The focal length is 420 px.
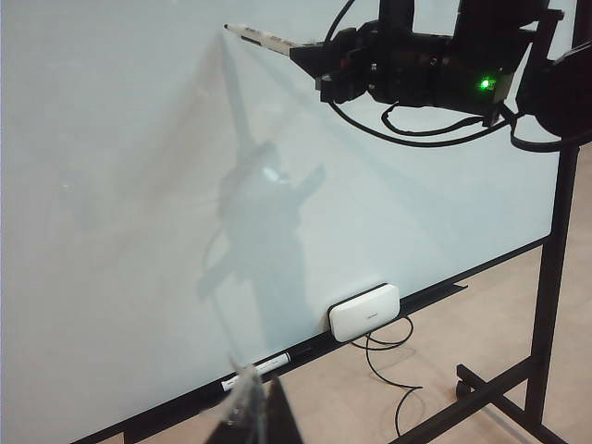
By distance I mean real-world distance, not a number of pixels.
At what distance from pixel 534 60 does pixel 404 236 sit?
42.5cm

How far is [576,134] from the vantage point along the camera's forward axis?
0.294 metres

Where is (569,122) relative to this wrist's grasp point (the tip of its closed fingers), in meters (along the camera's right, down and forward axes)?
(0.195, -0.108, 0.200)

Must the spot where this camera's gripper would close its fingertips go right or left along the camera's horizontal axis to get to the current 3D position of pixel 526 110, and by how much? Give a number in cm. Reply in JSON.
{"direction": "right", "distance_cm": 17.4}

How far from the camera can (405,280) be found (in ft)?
2.407

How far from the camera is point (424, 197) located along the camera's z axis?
696 mm

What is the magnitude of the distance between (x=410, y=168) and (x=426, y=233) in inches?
5.02

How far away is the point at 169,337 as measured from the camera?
1.843 ft

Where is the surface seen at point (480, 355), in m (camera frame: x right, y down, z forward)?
(0.629, 0.473, 1.506)

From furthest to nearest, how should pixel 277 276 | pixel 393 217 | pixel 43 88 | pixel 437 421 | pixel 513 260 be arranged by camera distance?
pixel 513 260
pixel 437 421
pixel 393 217
pixel 277 276
pixel 43 88

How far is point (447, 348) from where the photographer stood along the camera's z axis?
1562mm

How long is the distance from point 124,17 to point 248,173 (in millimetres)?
215

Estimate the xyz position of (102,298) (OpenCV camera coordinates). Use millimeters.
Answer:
(-242, 90, 507)

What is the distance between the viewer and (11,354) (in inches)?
18.83

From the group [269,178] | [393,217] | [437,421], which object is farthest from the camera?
[437,421]

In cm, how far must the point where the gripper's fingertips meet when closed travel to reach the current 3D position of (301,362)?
58.2

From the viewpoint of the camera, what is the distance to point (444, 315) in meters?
1.735

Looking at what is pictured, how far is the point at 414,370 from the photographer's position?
148.4cm

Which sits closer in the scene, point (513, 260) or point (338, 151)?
point (338, 151)

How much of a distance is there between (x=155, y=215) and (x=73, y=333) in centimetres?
17.0

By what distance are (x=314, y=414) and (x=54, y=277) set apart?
1103 millimetres

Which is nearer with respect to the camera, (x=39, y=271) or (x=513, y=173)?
(x=39, y=271)

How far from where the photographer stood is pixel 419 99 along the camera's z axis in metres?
0.349

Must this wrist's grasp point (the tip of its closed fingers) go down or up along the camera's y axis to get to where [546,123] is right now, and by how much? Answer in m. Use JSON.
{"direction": "up", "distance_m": 0.110}

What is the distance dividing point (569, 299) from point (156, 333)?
5.772 ft

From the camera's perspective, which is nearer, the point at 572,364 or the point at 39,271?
the point at 39,271

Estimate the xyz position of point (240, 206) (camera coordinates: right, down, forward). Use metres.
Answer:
(-0.083, -0.022, 0.551)
